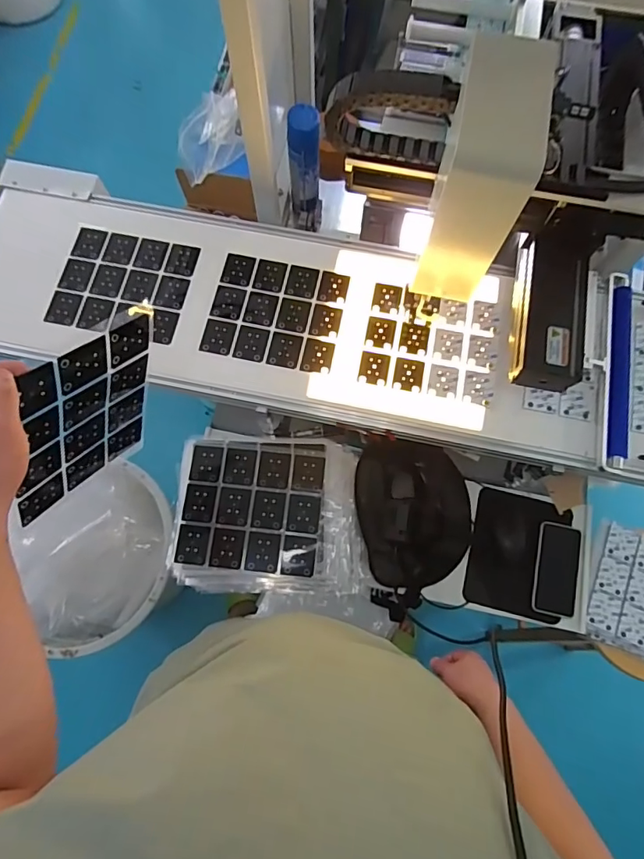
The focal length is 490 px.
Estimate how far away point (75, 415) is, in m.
0.615
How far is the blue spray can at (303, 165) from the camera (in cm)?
103.2
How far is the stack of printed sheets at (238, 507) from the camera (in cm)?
86.4
